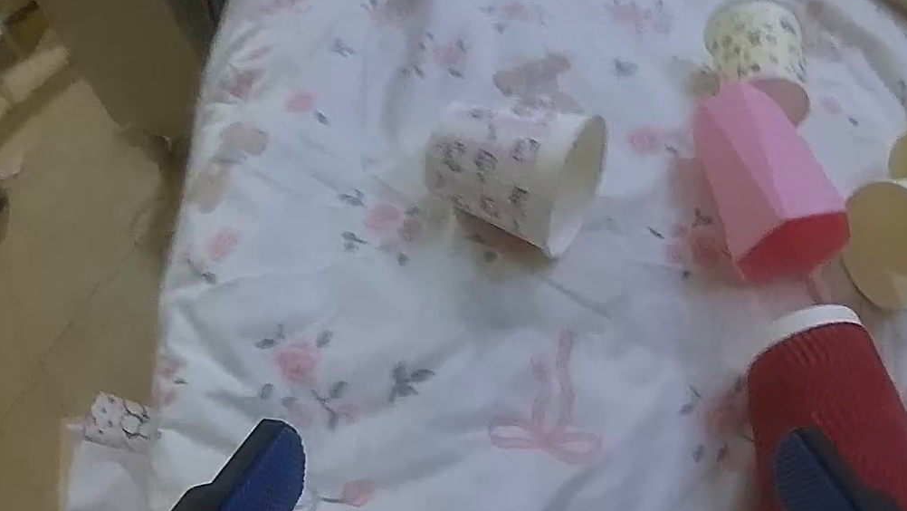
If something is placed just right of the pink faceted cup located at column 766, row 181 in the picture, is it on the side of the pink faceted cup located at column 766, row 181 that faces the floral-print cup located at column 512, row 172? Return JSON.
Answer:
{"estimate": "no"}
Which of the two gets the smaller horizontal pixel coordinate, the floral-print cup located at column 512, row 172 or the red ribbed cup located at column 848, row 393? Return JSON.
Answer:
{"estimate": "the floral-print cup"}
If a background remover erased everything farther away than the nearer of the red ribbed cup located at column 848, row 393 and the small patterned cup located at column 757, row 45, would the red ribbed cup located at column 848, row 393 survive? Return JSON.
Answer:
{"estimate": "yes"}
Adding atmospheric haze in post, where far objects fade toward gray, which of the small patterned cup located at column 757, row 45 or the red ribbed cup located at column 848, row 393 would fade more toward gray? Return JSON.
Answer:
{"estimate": "the small patterned cup"}
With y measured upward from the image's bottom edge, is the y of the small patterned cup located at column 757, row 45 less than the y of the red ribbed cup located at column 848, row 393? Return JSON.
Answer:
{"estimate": "no"}
